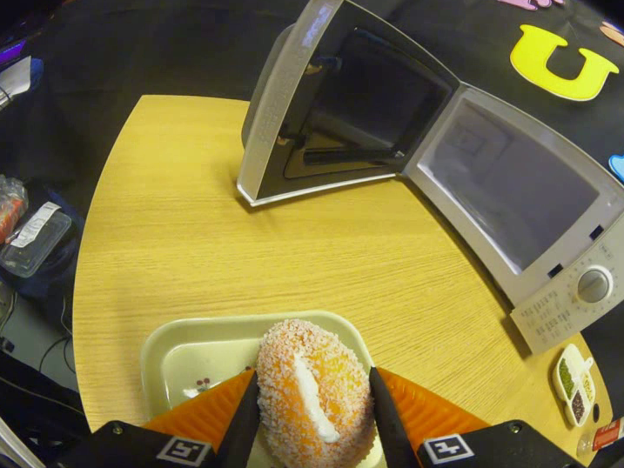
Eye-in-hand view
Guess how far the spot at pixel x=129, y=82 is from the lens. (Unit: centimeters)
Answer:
Around 77.7 cm.
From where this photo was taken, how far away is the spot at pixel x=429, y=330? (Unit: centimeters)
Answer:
23.6 cm.
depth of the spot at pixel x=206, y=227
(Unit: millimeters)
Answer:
241 mm or so.
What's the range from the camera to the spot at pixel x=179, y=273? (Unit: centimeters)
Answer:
It's roughly 19.6 cm from the lens.
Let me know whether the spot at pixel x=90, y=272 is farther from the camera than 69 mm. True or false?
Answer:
true
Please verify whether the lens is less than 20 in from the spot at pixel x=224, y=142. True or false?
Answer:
true
